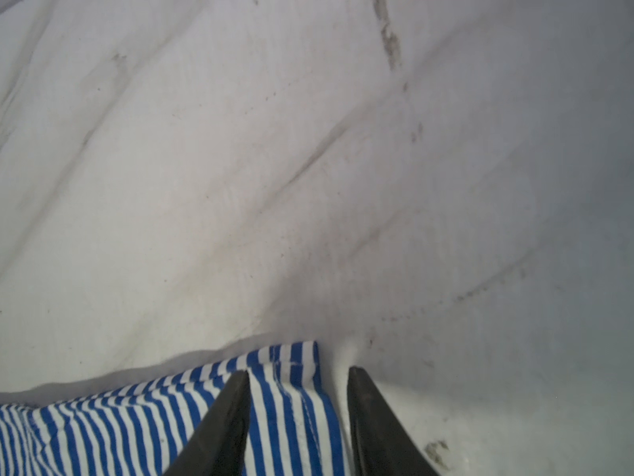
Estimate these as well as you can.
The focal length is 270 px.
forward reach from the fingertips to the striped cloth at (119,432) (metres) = 0.019
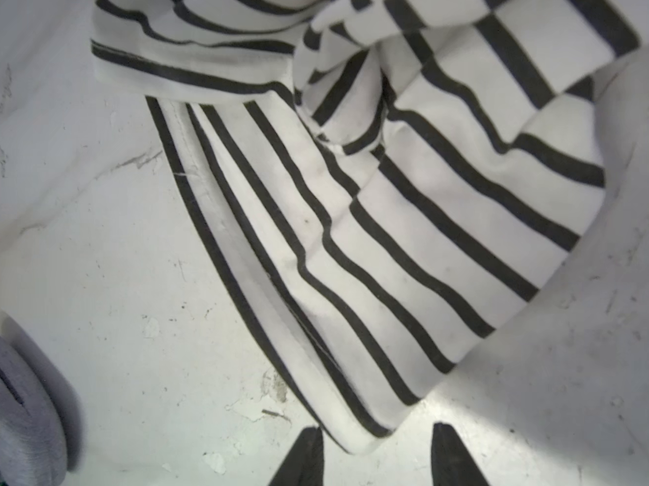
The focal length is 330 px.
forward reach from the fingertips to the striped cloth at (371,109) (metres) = 0.066
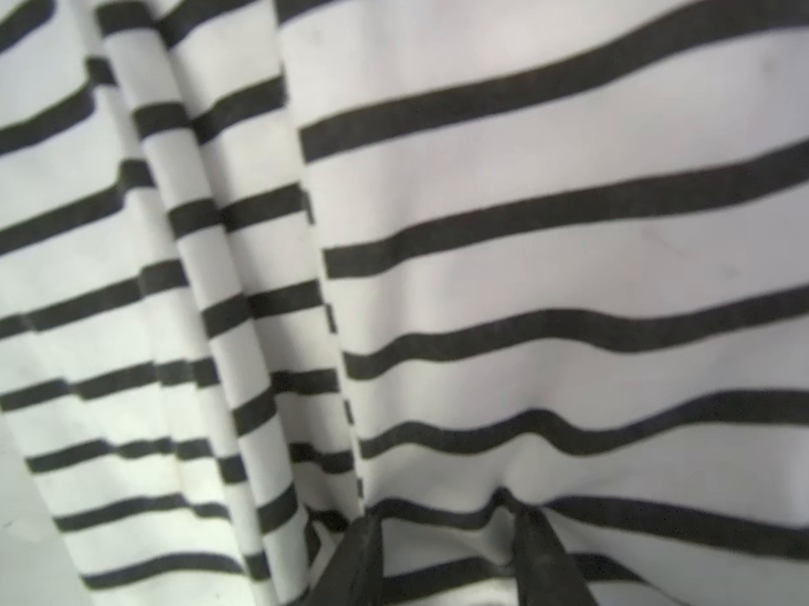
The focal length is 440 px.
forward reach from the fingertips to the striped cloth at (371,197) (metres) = 0.012
